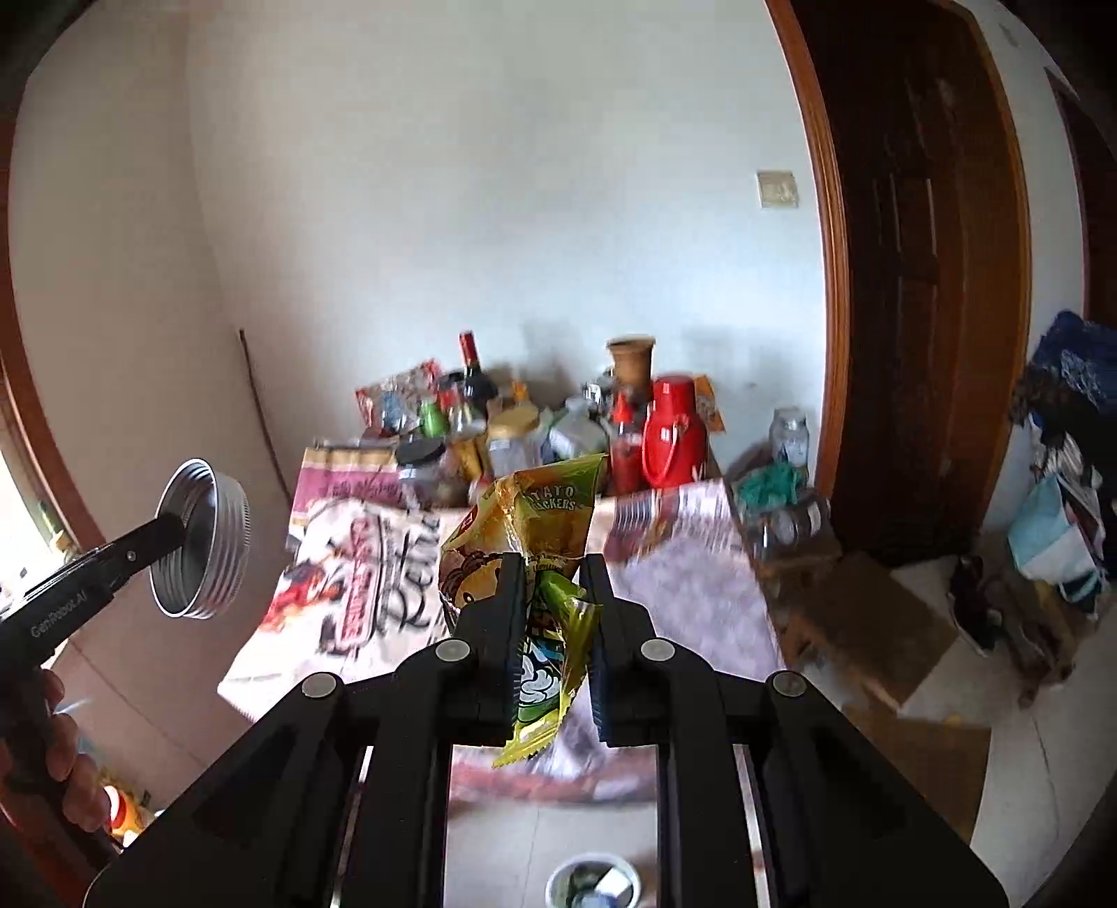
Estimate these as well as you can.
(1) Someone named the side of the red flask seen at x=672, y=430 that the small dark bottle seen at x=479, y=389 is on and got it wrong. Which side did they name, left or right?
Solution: right
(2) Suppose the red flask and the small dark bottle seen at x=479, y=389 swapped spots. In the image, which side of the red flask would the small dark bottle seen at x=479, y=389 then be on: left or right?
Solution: right
